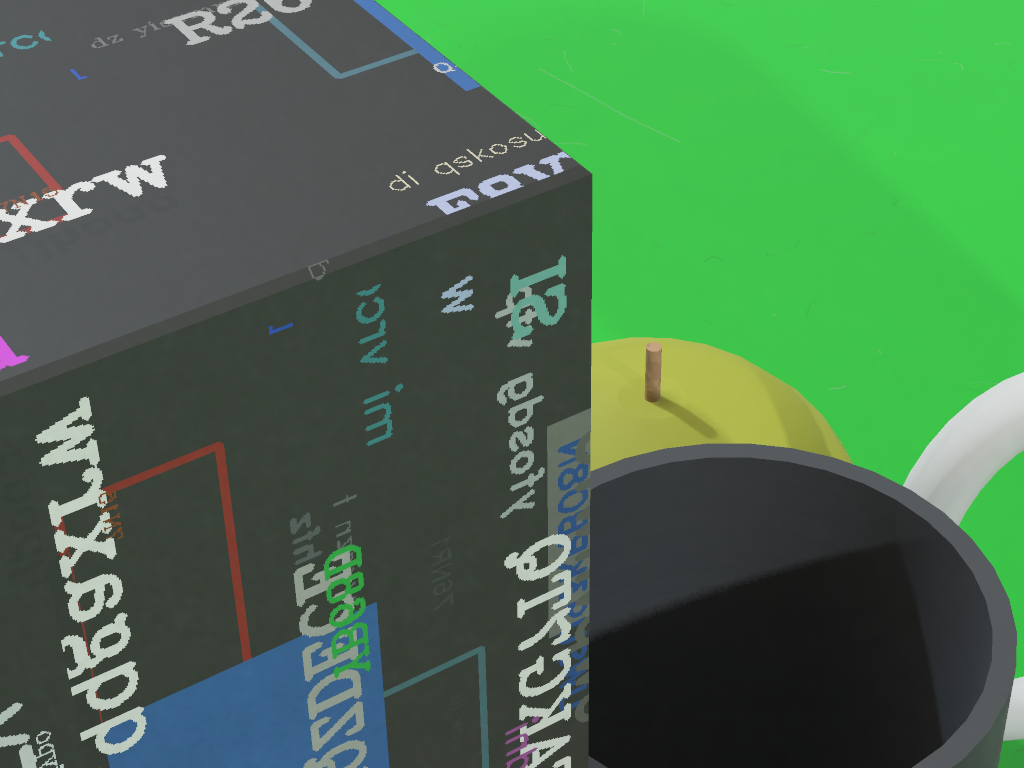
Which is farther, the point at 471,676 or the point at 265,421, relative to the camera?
the point at 471,676

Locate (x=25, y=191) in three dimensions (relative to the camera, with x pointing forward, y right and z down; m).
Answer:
(0.190, -0.042, -0.017)

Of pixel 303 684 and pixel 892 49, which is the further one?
pixel 892 49

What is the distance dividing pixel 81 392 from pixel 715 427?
183 mm

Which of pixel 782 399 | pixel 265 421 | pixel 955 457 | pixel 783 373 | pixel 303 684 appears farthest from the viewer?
pixel 783 373

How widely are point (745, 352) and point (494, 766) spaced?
0.251m

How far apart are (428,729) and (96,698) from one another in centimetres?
4.1

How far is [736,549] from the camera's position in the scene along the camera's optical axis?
0.311 metres

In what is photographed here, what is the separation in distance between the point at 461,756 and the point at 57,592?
2.30 inches

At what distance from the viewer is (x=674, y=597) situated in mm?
317

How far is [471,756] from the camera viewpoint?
0.228 meters

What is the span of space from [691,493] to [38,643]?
0.136 meters

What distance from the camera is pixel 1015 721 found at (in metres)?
0.349

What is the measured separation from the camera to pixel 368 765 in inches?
8.61

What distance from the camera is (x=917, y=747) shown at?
12.28 inches

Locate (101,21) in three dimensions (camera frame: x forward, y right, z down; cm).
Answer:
(21.3, -4.0, -3.5)

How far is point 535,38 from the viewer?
0.579m

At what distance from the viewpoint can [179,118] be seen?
0.199m

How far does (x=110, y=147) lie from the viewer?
19.5cm

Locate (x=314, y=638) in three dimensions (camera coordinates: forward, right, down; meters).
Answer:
(0.204, -0.018, 0.024)

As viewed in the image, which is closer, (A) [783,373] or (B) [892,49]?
(A) [783,373]

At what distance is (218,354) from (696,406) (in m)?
0.176

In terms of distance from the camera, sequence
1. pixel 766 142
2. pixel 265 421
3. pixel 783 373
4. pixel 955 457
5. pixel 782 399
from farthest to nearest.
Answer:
pixel 766 142 → pixel 783 373 → pixel 782 399 → pixel 955 457 → pixel 265 421
